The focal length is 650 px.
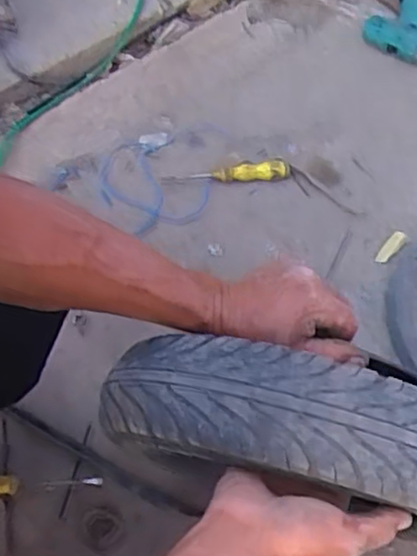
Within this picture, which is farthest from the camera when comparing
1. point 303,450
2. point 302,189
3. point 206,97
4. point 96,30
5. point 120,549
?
point 96,30

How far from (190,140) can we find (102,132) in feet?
0.50

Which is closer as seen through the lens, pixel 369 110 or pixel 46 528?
pixel 46 528

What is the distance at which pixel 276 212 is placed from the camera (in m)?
1.01

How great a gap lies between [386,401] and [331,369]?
0.139 ft

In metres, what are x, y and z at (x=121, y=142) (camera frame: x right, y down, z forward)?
(-0.145, -0.228, 1.100)

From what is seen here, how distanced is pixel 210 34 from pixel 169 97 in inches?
7.48

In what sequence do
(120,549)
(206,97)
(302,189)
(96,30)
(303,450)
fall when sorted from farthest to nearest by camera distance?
(96,30), (206,97), (302,189), (120,549), (303,450)

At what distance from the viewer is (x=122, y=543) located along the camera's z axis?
759 millimetres

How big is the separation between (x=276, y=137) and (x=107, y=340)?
1.491ft

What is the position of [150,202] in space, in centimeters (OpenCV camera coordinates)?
(-8.9, -11.8, 102.8)

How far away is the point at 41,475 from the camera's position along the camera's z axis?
812 millimetres

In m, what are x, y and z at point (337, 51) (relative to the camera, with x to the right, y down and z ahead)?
(0.248, -0.436, 1.234)

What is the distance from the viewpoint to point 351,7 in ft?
4.22

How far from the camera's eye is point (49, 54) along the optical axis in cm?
124.2

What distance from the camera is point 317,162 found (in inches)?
41.37

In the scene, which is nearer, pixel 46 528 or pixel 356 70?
pixel 46 528

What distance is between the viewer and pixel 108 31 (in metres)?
1.28

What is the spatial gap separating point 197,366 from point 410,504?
17.4cm

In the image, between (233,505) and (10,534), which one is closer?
(233,505)

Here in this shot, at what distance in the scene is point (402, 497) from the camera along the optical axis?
1.423 feet

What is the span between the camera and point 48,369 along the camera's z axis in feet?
2.98

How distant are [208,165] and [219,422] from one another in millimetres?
656
